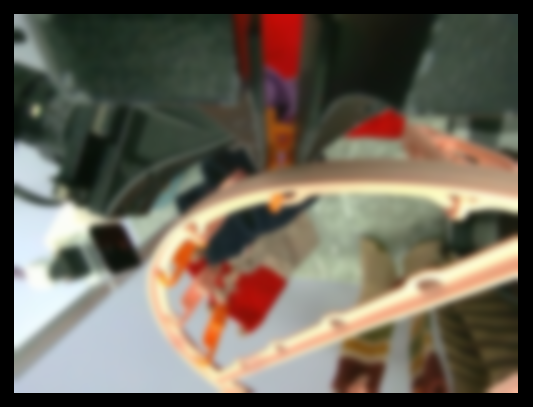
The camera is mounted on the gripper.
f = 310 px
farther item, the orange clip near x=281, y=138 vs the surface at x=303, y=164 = the orange clip near x=281, y=138
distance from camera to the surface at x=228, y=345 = 61.9 centimeters
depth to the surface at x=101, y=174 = 20.1 centimeters
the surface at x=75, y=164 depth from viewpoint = 19.0 centimeters
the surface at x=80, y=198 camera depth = 19.8 centimeters
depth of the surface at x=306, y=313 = 64.7 centimeters
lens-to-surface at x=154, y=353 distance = 63.4 centimeters
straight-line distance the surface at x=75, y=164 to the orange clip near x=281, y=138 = 13.2 centimeters
